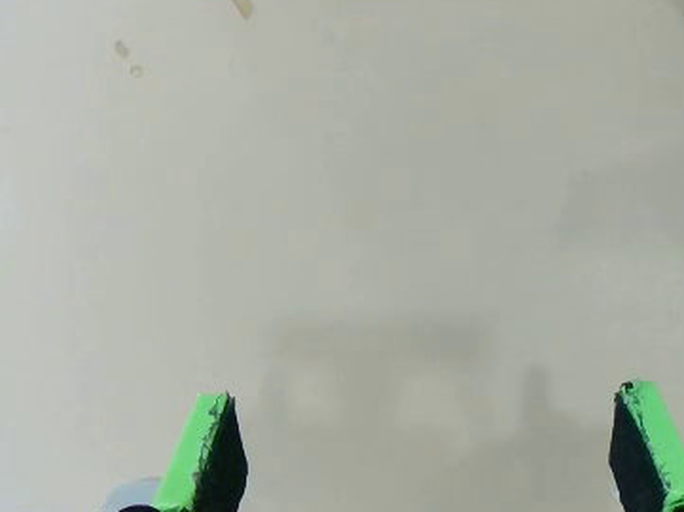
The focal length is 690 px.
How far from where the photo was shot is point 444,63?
0.837 feet

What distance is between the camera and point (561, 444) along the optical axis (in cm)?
23.6

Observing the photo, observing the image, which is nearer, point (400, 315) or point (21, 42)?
point (400, 315)

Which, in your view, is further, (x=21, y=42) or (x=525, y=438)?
(x=21, y=42)

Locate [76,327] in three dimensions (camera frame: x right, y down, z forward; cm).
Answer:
(-11.7, 3.1, 28.6)

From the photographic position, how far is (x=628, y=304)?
0.233 m

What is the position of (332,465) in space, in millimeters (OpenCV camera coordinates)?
(-5, 80, 256)

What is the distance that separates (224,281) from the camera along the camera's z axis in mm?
270

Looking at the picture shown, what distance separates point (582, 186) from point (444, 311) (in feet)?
0.226

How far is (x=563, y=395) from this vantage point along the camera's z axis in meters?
0.237

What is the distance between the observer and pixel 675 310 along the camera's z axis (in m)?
0.229

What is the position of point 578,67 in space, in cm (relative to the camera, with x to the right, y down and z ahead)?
(8.8, -7.2, 24.3)

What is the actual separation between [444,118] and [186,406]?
0.153 meters

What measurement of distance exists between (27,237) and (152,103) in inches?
3.39

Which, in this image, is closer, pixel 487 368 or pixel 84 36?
pixel 487 368

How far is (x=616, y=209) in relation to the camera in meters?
0.236

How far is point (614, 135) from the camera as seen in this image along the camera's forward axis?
9.38 inches

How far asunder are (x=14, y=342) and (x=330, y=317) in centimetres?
15.4

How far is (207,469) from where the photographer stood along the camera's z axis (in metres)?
0.121

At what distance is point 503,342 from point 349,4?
0.479 feet

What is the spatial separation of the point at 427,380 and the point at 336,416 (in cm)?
3.8
